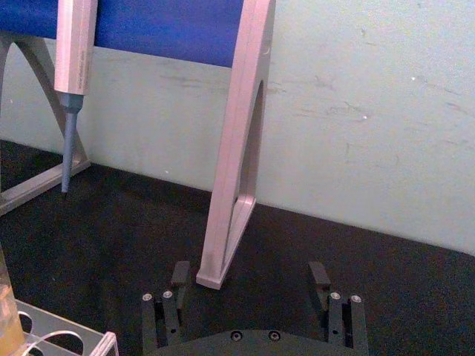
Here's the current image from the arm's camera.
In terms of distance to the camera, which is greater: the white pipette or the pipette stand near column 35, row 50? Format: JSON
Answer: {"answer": "pipette stand"}
